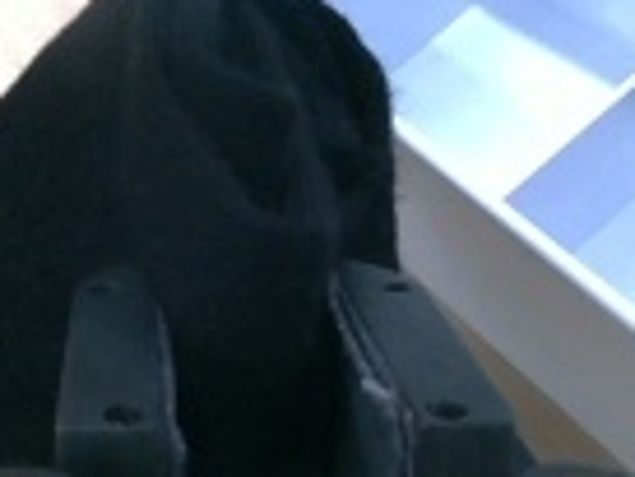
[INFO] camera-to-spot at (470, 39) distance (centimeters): 25.2
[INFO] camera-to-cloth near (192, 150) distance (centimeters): 9.1
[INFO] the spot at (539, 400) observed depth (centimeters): 21.3
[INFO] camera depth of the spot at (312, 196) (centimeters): 9.4
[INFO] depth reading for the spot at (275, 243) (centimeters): 8.9
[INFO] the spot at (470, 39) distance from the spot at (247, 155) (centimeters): 17.0
